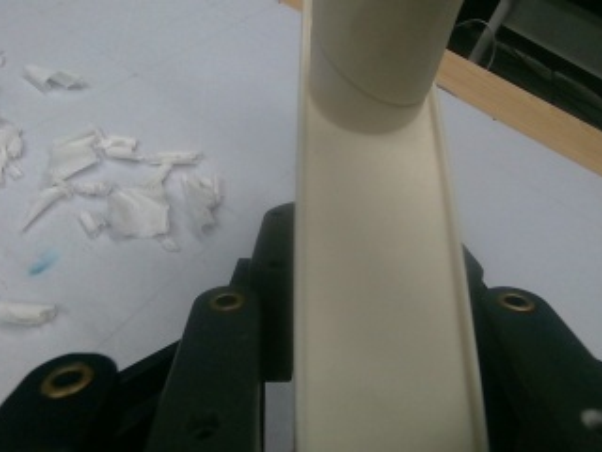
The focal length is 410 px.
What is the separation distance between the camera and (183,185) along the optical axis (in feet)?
0.704

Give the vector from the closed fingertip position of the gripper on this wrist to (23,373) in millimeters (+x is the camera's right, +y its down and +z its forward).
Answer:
(-115, 46, 41)

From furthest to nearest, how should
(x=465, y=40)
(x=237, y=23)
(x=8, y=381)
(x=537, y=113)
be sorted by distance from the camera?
1. (x=465, y=40)
2. (x=537, y=113)
3. (x=237, y=23)
4. (x=8, y=381)

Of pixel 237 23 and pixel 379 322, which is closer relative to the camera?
pixel 379 322

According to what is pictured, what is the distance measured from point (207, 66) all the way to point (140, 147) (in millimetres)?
85

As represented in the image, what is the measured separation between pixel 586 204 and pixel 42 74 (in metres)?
0.346

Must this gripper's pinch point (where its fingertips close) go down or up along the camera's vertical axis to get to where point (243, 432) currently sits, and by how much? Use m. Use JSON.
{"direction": "down", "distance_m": 0.016}

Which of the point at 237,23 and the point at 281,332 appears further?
the point at 237,23

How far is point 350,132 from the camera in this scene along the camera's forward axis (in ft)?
0.304

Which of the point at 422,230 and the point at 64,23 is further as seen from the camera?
the point at 64,23

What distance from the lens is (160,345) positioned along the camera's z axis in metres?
0.167

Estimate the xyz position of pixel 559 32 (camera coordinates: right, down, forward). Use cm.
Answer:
(84.3, -62.8, 129.3)

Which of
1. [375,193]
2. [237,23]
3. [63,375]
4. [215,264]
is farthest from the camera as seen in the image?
[237,23]

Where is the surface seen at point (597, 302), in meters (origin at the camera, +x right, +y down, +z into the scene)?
(0.160, 0.041, 0.214)

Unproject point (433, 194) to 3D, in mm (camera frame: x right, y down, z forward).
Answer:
(28, -7, 85)

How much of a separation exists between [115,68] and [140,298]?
0.527 ft

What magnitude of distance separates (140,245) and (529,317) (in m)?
0.167

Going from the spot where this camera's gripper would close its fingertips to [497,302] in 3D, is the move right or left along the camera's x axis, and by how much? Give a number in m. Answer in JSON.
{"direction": "right", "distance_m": 0.023}

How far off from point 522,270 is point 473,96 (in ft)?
0.587

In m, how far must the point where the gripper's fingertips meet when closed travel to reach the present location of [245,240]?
0.098

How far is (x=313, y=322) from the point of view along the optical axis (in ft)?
0.239

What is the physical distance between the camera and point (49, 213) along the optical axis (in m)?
0.193

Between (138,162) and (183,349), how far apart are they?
0.577 ft

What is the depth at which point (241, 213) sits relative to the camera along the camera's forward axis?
0.690 feet

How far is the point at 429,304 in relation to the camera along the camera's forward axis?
2.89 inches

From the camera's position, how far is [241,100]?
0.856 feet

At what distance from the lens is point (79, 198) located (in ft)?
0.654
